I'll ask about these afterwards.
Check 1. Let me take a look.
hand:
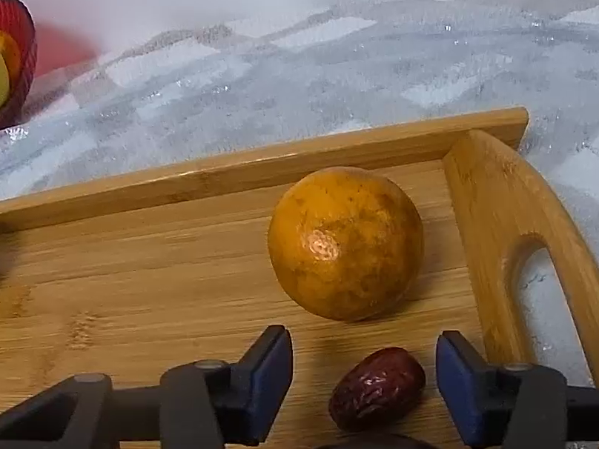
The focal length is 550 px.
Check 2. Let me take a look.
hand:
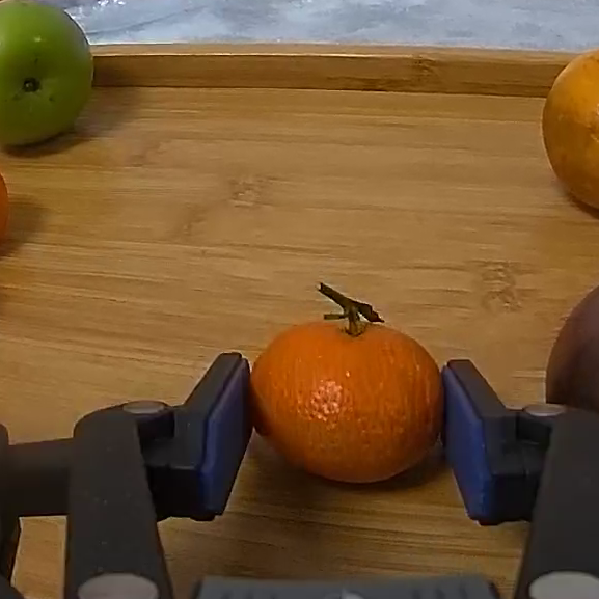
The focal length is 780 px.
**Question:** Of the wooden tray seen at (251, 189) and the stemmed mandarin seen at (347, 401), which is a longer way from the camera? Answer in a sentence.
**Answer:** The wooden tray is further away.

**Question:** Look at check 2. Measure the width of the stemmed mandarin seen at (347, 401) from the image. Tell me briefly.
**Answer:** About 0.036 meters across.

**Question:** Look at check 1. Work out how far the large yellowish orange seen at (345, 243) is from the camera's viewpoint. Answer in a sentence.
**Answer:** Its depth is about 0.172 meters.

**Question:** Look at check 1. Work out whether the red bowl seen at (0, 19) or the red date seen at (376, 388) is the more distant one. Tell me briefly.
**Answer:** Farther: the red bowl

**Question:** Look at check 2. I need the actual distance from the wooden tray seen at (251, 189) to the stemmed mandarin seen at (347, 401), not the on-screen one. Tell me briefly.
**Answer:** 0.142 meters

